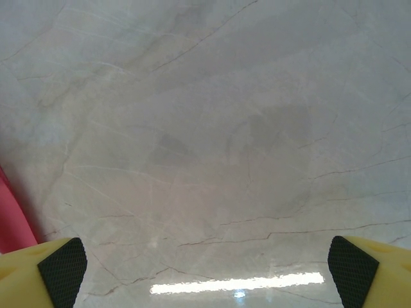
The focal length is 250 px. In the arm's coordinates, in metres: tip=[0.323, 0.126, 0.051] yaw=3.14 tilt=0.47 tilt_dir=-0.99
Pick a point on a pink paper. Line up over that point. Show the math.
Pink paper: at (9, 221)
Spot straight below the gripper: (227, 216)
Gap right in the picture ≈ -0.151 m
Gap up in the picture ≈ -0.014 m
Picture right, in the arm's axes = (cos(yaw), sin(yaw)) = (cos(3.14), sin(3.14)) = (-1.000, 0.002)
Picture up, in the arm's axes = (-sin(yaw), cos(yaw)) = (-0.002, -1.000)
Move = gap right × picture right + gap up × picture up = -0.151 × (-1.000, 0.002) + (-0.014) × (-0.002, -1.000) = (0.151, 0.014) m
New position = tip + move = (0.323, 0.126) + (0.151, 0.014) = (0.474, 0.140) m
Distance to move = √(0.151² + 0.014²) = 0.152 m
Lined up before the move (within 0.02 m)? 0.152 ≥ 0.02, so no
